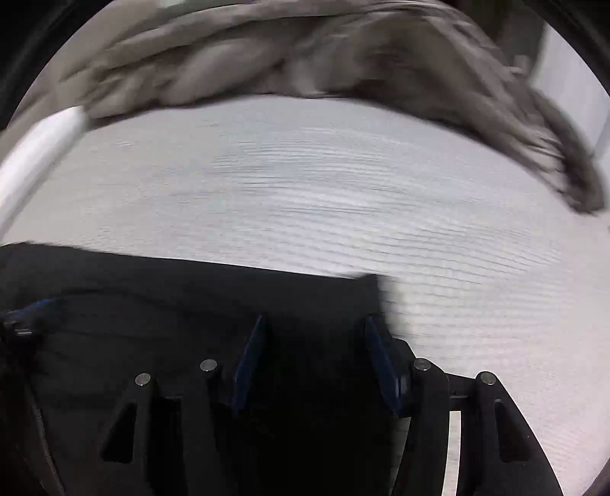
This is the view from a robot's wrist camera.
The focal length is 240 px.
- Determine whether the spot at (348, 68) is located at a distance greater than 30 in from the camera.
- Nope.
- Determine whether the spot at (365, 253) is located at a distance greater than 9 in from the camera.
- Nope.
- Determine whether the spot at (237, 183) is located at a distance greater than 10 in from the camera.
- Nope.
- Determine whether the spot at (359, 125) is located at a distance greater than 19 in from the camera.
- Nope.
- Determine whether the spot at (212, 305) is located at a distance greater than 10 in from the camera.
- Nope.
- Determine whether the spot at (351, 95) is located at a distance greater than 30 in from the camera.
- Nope.
